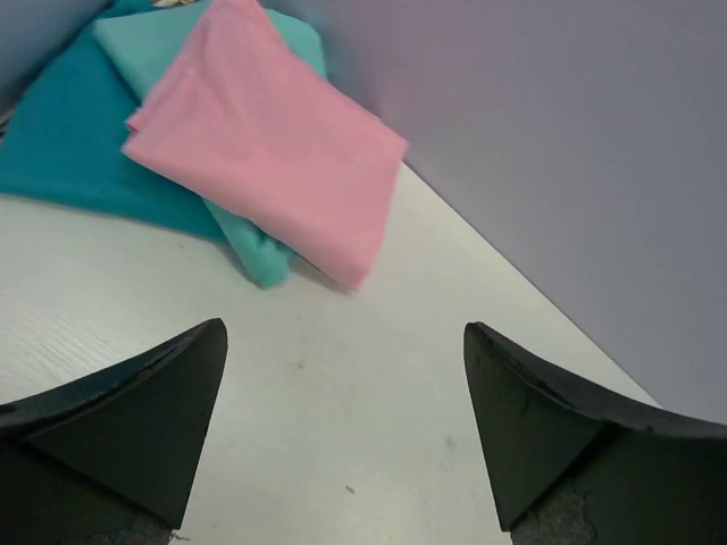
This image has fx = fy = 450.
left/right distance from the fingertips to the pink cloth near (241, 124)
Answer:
It's 3.6 inches left.
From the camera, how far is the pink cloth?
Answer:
It's about 13.5 inches away.
